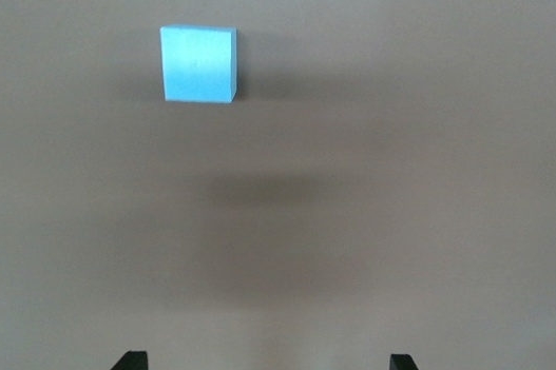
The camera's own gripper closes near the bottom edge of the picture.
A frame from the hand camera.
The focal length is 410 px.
(1) What is the remaining forward travel for the fingers to reach the sky-blue block in centimetres?
Solution: approximately 20.8 centimeters
(2) Looking at the wrist feed, should the fingers be moved up or down to point at the sky-blue block?
Solution: up
(3) What's the sideways correction so the jaws line up with the sky-blue block in centimetres?
Solution: 7.5 centimeters to the left
